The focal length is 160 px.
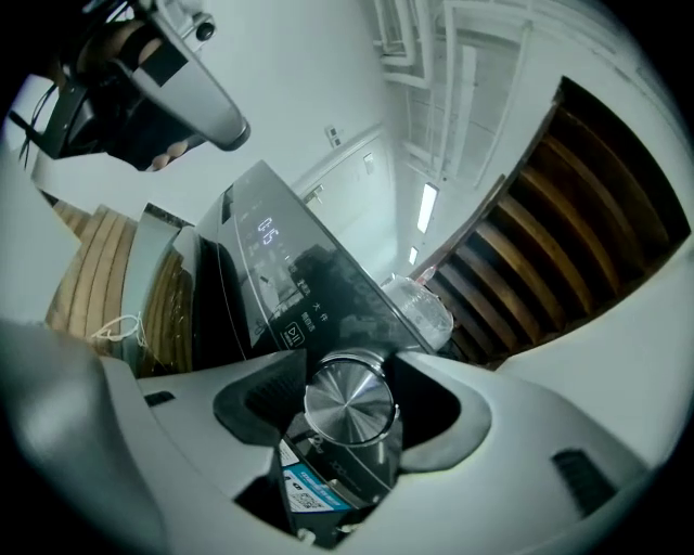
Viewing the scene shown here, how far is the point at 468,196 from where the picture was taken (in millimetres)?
1672

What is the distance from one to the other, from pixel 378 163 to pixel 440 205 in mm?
1262

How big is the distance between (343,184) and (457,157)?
125.0cm

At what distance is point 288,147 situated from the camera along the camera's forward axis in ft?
3.68

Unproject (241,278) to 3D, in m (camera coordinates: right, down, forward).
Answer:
(-0.119, 0.004, 0.164)

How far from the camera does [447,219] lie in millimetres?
2417

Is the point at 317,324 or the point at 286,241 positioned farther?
the point at 286,241

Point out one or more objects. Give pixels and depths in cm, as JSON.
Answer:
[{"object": "display", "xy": [268, 229], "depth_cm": 17.9}, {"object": "round silver dial", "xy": [349, 403], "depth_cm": 8.1}]

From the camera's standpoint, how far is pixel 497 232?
1.00 m

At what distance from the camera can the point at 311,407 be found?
0.09m

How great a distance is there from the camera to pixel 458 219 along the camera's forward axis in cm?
216.7

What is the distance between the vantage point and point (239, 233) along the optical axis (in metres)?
0.20

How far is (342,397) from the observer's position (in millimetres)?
84

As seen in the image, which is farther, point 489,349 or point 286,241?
point 489,349

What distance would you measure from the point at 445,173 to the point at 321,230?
7.449 ft

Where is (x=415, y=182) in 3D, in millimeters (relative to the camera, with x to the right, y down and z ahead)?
(1120, -1522, 2396)

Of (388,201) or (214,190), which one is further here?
(388,201)

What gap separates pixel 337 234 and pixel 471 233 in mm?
1740
